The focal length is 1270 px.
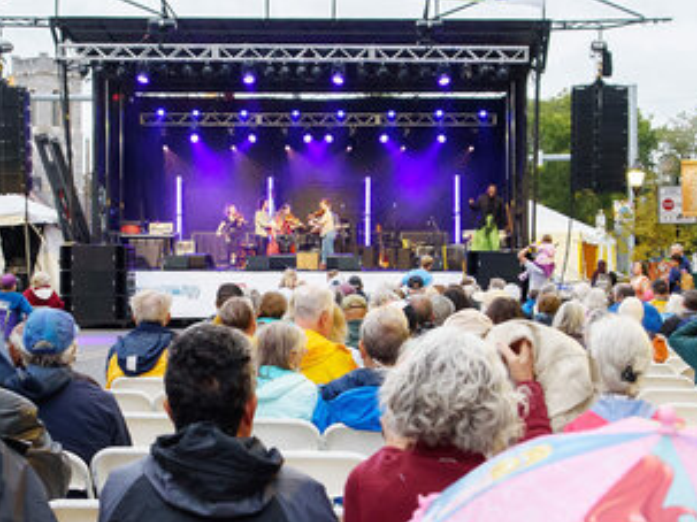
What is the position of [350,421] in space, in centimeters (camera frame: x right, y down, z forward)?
(1, 70, 552)

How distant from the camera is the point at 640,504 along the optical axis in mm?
1478

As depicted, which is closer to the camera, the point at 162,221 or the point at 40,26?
the point at 40,26

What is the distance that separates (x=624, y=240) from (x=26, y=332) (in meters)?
35.1

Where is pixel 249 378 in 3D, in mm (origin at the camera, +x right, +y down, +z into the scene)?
(-249, 294, 3167)

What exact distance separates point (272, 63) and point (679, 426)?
751 inches

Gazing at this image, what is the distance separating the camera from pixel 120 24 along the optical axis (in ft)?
63.3

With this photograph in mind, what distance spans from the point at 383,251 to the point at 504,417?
20.9 metres

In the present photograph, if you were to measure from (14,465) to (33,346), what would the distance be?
5.89 ft

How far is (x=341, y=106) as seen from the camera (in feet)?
80.3

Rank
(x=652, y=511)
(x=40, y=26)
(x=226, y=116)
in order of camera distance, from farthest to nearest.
1. (x=226, y=116)
2. (x=40, y=26)
3. (x=652, y=511)

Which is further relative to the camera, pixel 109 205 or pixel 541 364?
pixel 109 205

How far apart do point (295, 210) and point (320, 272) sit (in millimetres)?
4708

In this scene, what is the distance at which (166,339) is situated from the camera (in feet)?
25.1

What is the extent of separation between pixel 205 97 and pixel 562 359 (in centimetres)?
1920

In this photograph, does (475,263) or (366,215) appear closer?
(475,263)

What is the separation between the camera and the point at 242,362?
316 centimetres

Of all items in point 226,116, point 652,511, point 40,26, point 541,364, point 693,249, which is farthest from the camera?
point 693,249

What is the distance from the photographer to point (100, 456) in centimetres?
445

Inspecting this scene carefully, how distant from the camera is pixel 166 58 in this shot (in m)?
20.0

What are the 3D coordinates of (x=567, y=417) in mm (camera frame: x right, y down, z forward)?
(857, 622, 5078)

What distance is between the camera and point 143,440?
19.5 ft

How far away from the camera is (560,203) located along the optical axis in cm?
7722
